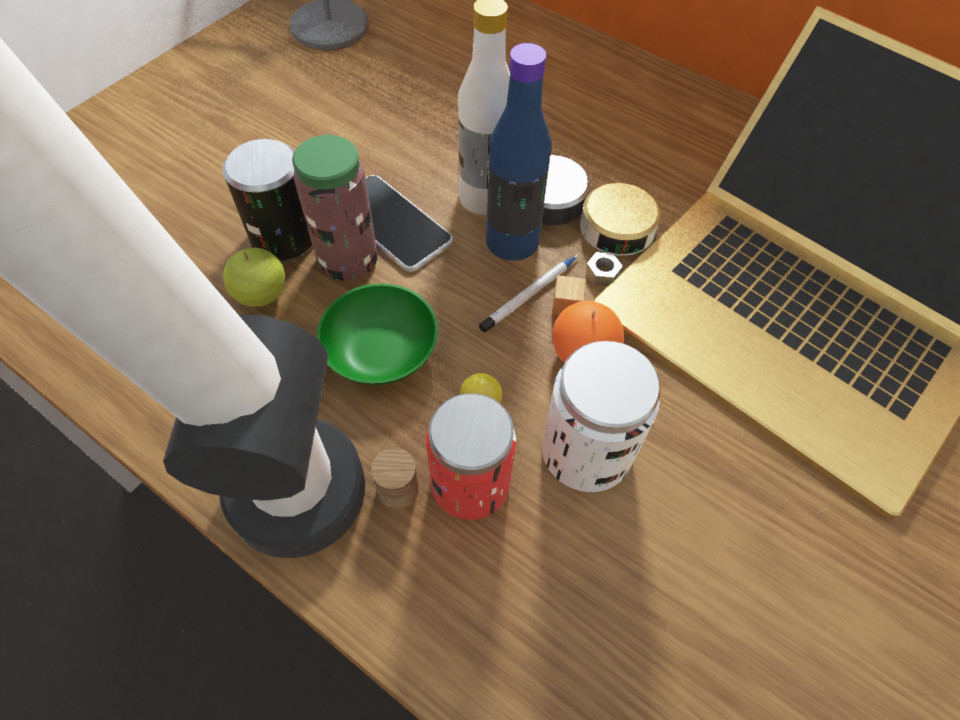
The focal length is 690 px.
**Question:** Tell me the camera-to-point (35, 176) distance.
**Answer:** It's about 0.275 metres away.

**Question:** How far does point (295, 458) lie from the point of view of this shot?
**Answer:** Estimated at 0.441 metres.

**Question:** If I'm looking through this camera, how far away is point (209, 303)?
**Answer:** The depth is 0.378 metres.

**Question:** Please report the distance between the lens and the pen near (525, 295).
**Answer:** Maybe 0.720 metres.

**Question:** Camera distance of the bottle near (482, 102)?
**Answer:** That's 0.670 metres.

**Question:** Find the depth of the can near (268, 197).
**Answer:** The depth is 0.669 metres.

